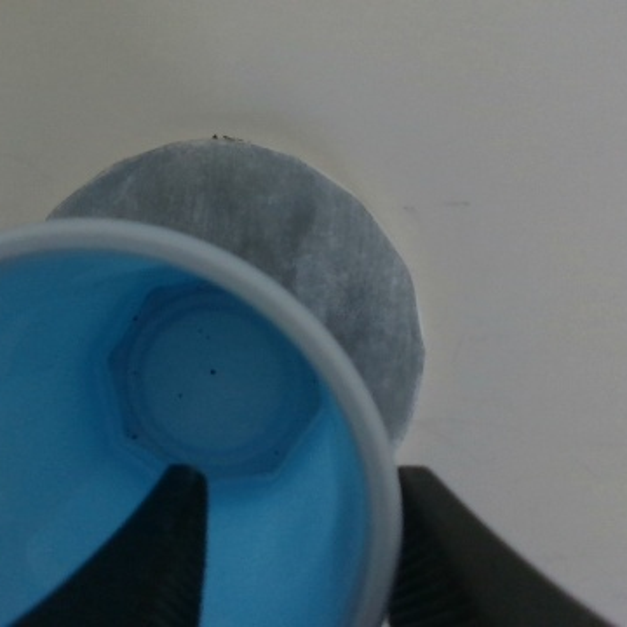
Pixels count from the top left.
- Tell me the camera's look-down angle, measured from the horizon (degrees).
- 83 degrees
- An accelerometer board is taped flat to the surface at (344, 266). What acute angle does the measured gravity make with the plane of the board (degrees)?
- 88 degrees
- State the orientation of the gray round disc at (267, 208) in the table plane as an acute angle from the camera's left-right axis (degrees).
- 33 degrees
